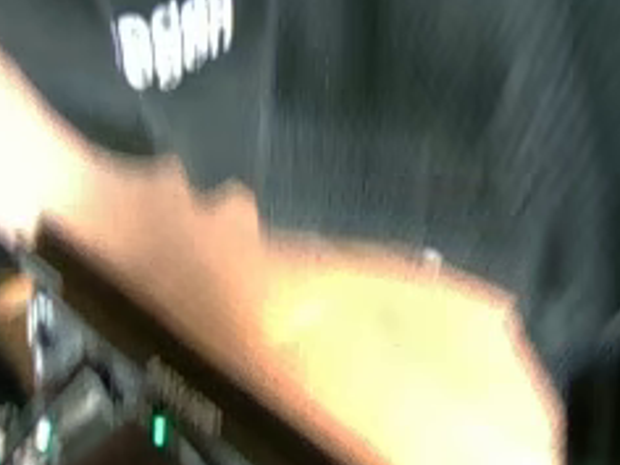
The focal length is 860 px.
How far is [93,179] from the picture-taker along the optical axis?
0.354 metres

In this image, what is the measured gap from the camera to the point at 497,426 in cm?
21.9

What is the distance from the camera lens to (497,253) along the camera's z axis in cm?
15.6

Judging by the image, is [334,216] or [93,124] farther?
[93,124]

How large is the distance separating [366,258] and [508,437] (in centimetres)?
6.0

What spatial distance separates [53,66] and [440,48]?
0.371 feet

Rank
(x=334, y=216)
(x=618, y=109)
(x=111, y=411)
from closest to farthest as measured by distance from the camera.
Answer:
(x=618, y=109)
(x=334, y=216)
(x=111, y=411)

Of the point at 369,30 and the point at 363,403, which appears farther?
the point at 363,403

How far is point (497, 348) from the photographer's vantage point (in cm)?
19.9

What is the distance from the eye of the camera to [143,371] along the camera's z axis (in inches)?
14.14

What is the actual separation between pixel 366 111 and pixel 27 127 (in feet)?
0.864

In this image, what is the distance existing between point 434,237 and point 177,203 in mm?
155

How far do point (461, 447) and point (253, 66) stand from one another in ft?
0.436

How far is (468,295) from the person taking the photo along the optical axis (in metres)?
0.197

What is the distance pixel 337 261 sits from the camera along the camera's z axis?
0.237m

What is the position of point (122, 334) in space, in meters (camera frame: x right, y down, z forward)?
(-0.080, 0.045, 0.378)

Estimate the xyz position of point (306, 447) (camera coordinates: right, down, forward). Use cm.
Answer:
(-0.1, 8.3, 32.4)

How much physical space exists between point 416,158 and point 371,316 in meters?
0.093

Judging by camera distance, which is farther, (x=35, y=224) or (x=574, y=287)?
(x=35, y=224)

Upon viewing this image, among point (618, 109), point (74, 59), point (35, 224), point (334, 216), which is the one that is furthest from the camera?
point (35, 224)

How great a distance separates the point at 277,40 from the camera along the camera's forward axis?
0.510 ft

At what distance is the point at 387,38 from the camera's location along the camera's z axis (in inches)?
5.62

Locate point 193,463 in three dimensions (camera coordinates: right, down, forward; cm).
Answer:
(-4.6, 9.3, 34.1)
